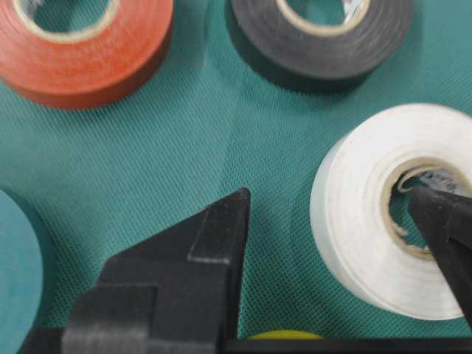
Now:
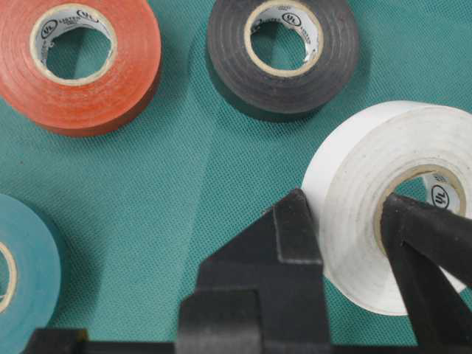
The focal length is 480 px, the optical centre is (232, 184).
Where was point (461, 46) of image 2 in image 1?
out of view
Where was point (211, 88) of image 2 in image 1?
[232, 53]
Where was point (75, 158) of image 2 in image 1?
[66, 135]
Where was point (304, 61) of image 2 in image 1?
[345, 21]
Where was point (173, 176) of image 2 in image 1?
[187, 158]
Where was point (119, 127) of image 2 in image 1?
[121, 97]
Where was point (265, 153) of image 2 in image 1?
[299, 131]
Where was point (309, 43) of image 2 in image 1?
[350, 1]
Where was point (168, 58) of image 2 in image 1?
[181, 17]
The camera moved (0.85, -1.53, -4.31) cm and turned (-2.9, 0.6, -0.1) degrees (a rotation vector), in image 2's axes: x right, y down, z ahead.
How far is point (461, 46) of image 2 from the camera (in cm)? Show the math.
Match in image 1: out of view, so can't triangulate
Depth by eye ≈ 25.0 cm
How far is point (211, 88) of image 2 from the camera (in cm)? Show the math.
Match in image 1: (232, 53)
Lens distortion: small
Without the rotation = (232, 53) rotated by (2.9, -0.6, 0.1) degrees = (227, 26)
Disparity in y = 26 - 88 = -62 px
Pixels from centre = 26 - 184 = -158 px
Depth = (focal length × move down - pixels from centre × move ahead) / disparity = (480 × (-1.53) - (-158) × (-4.31)) / (-62) = (-734.4 - 680.98) / (-62) = -1415.38 / (-62) = 22.8 cm
